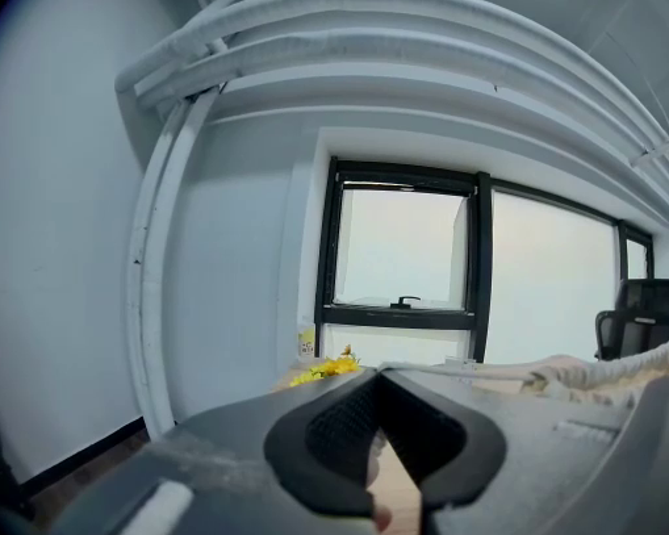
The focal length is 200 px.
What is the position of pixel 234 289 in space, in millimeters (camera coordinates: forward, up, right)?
(878, -99, -454)

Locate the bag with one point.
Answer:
(605, 376)

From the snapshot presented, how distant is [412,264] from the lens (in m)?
1.074

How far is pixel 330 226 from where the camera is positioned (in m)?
1.094

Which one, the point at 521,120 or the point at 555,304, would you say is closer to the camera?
the point at 521,120

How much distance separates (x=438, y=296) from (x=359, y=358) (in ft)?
1.917

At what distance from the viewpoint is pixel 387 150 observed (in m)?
0.947

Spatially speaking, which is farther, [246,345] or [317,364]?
[246,345]

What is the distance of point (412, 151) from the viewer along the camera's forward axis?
2.989 feet

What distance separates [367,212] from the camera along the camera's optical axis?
1.126 metres

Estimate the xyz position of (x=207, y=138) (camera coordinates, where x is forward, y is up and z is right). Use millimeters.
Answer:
(1005, 755, -790)

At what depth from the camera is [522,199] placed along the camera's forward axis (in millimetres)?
907

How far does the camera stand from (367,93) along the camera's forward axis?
2.662ft

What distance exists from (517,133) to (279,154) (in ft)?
4.088

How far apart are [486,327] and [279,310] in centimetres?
106.5

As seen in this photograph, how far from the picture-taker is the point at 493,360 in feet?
2.911

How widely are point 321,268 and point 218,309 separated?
0.544 metres
